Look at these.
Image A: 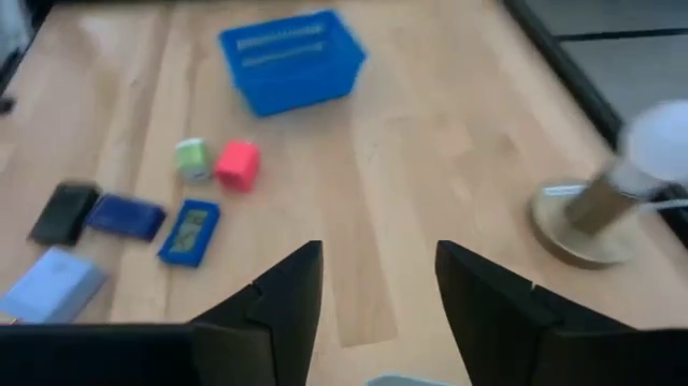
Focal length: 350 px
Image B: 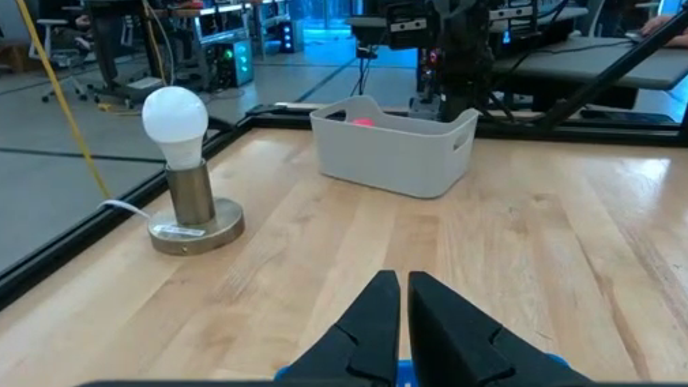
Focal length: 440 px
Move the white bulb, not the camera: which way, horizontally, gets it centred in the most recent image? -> right
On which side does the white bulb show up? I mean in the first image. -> right
